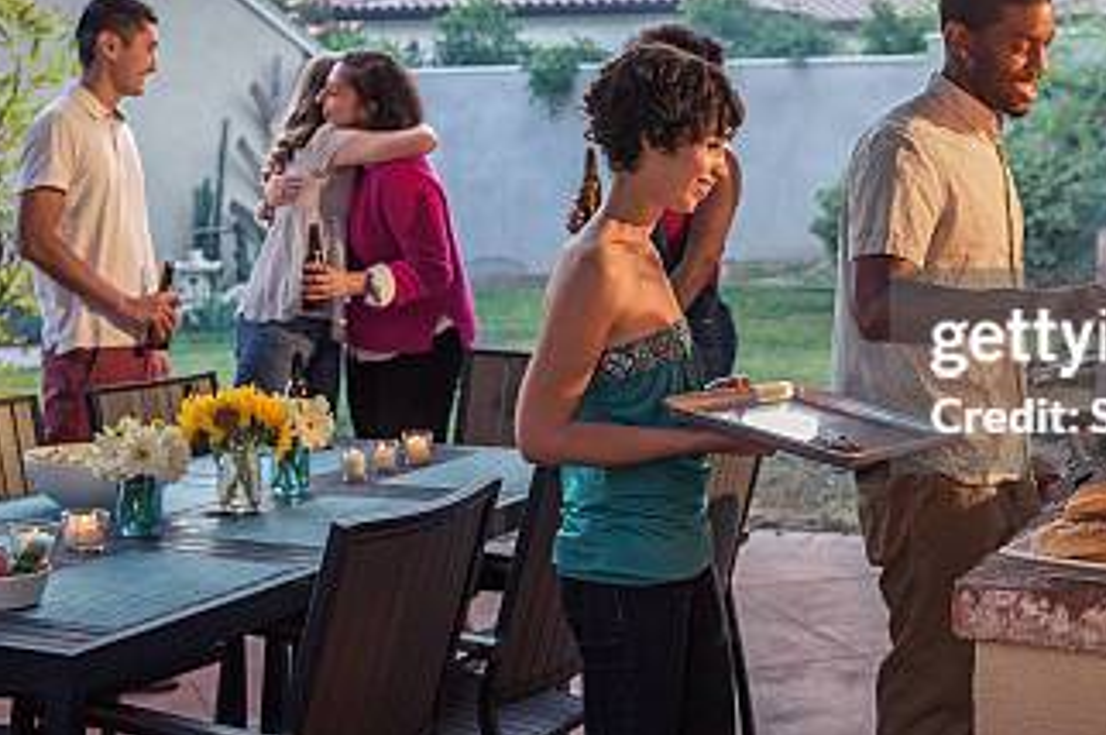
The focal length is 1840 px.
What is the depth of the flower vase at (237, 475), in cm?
374.6
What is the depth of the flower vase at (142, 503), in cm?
348.2
